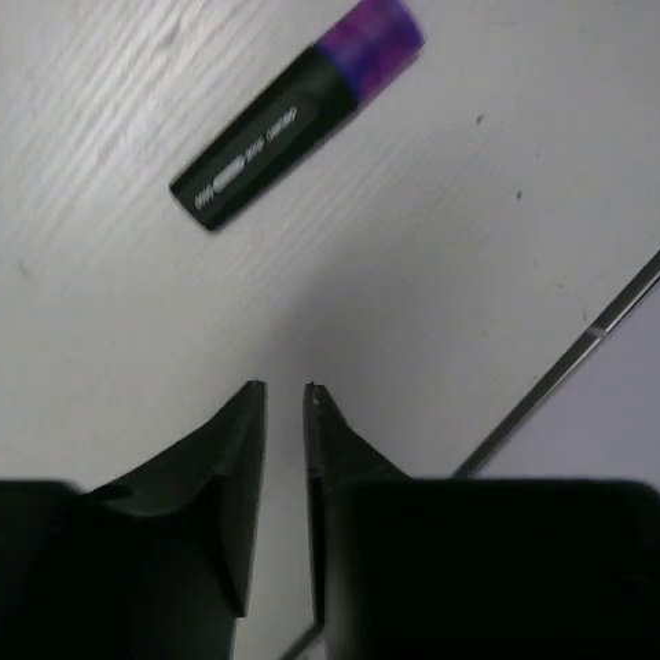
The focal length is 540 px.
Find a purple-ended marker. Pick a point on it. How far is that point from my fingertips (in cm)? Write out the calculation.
Where the fingertips would meet: pixel (283, 396), depth ≈ 14.9 cm
Purple-ended marker: pixel (343, 72), depth ≈ 18.7 cm
Forward = object depth - fingertip depth = 18.7 - 14.9 = 3.8 cm
Right of the fingertips ≈ 1.9 cm
Down from the fingertips ≈ -10.8 cm
Total distance = √(forward² + right² + down²) = √(3.8² + 1.9² + (-10.8)²) = 11.6 cm
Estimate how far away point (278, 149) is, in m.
0.194
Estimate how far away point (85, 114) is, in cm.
19.5
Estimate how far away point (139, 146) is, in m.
0.200
